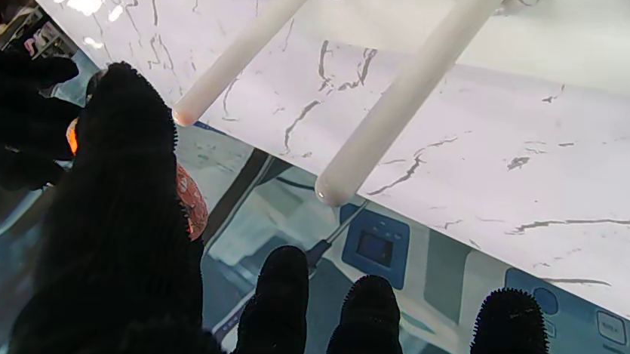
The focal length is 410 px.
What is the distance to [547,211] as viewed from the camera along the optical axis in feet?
0.756

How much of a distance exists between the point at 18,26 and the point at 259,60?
1.637 meters

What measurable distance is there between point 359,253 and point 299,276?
0.402 meters

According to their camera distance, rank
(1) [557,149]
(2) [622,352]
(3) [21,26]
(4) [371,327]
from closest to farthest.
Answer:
(4) [371,327], (1) [557,149], (2) [622,352], (3) [21,26]

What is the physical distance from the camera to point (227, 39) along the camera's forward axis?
31.1cm

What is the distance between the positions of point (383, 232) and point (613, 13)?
18.12 inches

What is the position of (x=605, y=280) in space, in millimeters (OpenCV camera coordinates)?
(154, 55, 245)

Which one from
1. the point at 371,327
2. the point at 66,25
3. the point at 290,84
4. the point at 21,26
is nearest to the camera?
the point at 371,327

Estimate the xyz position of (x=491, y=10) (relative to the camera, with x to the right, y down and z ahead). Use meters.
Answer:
(0.048, -0.046, 0.122)

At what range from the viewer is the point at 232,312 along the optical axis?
21.20 inches

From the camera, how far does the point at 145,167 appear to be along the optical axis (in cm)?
7.1

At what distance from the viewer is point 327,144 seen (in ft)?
1.120

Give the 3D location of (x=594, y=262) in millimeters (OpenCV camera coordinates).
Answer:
(145, 45, 239)

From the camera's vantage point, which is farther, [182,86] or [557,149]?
[182,86]

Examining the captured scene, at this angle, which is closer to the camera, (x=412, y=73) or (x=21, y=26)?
(x=412, y=73)

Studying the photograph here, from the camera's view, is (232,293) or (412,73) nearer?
(412,73)

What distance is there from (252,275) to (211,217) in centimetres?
14.2

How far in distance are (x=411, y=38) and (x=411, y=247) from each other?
0.396 meters

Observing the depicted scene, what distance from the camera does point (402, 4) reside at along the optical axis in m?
0.167

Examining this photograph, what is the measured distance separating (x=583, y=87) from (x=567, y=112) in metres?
0.015

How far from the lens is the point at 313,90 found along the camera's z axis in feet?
0.935

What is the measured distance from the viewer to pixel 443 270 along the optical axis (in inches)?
20.26

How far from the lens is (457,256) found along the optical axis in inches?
20.59
